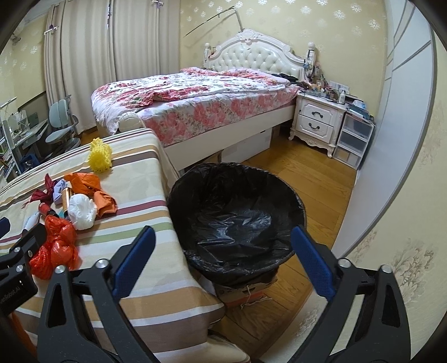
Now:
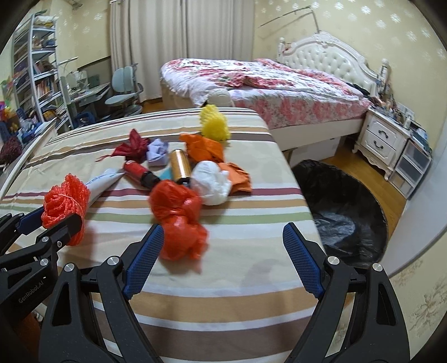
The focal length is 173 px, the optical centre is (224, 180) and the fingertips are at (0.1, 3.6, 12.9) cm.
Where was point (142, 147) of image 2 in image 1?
[51, 189]
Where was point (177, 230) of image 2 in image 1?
[55, 252]
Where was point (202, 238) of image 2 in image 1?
[75, 256]
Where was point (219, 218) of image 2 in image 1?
[90, 239]
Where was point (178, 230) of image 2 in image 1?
[56, 252]
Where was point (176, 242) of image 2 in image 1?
[55, 261]
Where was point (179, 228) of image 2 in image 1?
[56, 250]
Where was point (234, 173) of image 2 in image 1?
[101, 199]
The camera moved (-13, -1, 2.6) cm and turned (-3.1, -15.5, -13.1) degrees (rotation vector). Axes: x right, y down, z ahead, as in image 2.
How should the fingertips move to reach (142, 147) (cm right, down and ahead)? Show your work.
Same point in image 1: (51, 189)
Lens distortion: too large to triangulate
Estimated depth ≈ 25.6 cm
Right of the camera ≈ -13.4 cm
Down from the camera ≈ -5.3 cm
Offset = (right, down, depth) - fingertips = (-13.4, -5.3, 25.6) - (0.1, 3.6, 12.9) = (-13.5, -8.9, 12.7) cm
Between the fingers? no
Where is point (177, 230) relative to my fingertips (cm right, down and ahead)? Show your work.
Same point in image 1: (55, 252)
Lens distortion: too large to triangulate
Estimated depth ≈ 13.6 cm
Right of the camera ≈ -3.9 cm
Down from the camera ≈ 4.2 cm
Offset = (right, down, depth) - fingertips = (-3.9, 4.2, 13.6) - (0.1, 3.6, 12.9) = (-4.0, 0.6, 0.7) cm
Between the fingers? maybe
